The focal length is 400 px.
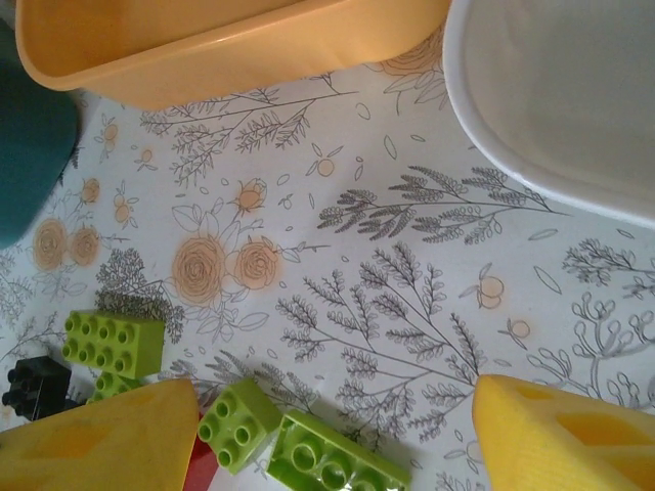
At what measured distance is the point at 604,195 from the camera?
10.0 cm

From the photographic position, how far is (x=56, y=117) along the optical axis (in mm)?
272

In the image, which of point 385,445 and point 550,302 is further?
point 385,445

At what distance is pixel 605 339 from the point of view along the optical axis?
0.152 m

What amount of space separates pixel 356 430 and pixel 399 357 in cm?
4.1

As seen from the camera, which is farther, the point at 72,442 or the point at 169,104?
the point at 169,104

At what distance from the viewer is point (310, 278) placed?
8.11 inches

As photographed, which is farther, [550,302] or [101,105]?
[101,105]

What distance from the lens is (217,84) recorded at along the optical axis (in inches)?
8.32

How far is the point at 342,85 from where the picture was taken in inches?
8.19

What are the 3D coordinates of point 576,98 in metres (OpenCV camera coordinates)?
(0.100, -0.060, 0.161)

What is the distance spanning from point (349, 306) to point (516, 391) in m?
0.120

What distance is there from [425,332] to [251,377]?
3.85 inches

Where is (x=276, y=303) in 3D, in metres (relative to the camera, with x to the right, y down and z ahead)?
(-0.029, 0.031, 0.213)

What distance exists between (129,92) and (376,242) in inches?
6.18

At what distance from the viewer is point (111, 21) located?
0.860 ft

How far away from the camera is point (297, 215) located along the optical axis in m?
0.212

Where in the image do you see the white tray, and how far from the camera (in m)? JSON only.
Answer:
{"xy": [542, 123], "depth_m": 0.165}
